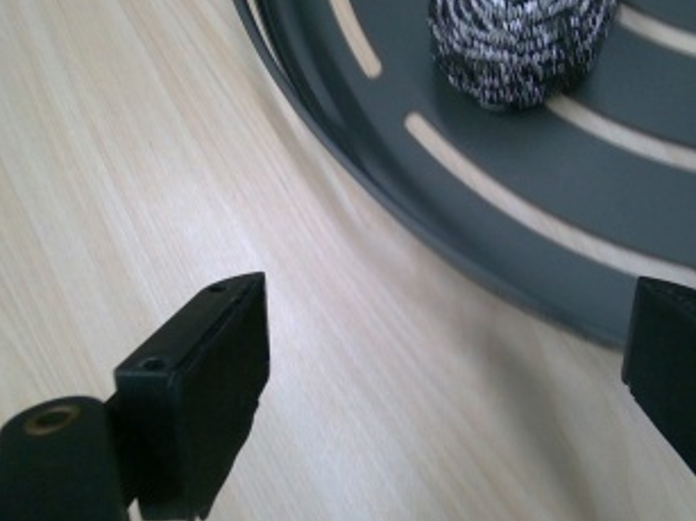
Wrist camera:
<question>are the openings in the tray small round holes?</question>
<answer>no, they're long curved slots.</answer>
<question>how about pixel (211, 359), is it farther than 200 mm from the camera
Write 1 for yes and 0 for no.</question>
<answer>0</answer>
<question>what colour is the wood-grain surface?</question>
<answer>pale beige</answer>
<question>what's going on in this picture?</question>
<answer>a gripper's two black jaws are over a wood-grain surface, near a slotted tray with a round scourer sitting on it.</answer>
